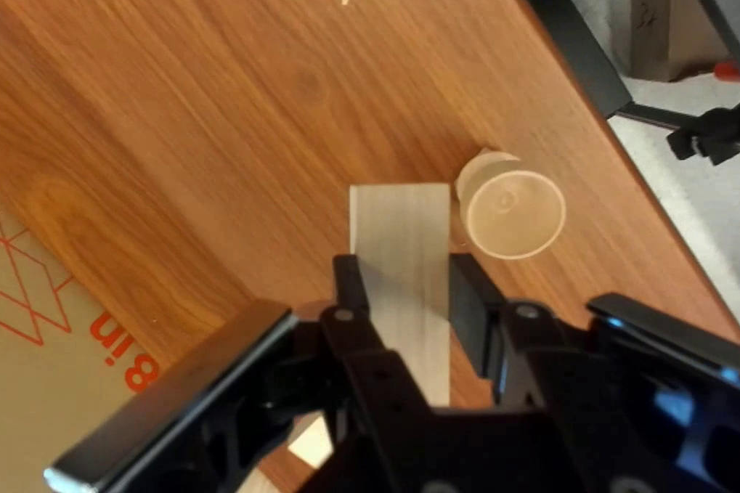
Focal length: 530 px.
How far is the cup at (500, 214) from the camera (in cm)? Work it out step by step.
Physical size ~ 4.5 cm
Edge pixels: (479, 247), (531, 170)
Size in pixels = sqrt((531 - 479)**2 + (247 - 170)**2) = 93 px
Depth = focal length * physical size / size in pixels = 530 * 4.5 / 93 = 25.6 cm
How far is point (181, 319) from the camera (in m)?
0.39
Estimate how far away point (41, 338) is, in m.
0.35
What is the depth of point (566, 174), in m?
0.32
